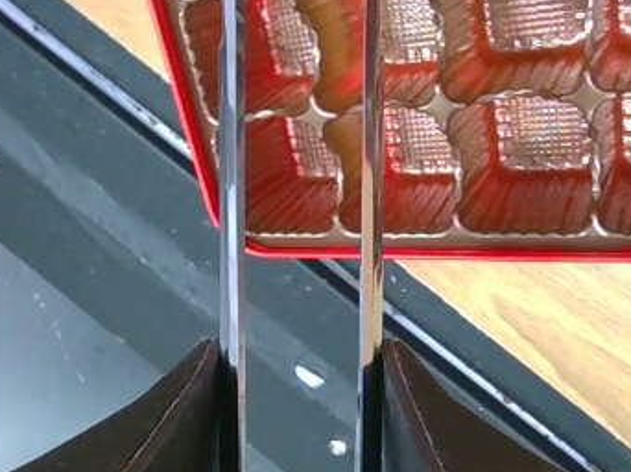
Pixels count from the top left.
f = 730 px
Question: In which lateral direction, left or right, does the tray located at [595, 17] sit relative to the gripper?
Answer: right

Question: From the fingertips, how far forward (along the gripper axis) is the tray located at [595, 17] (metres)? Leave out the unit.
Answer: 0.124

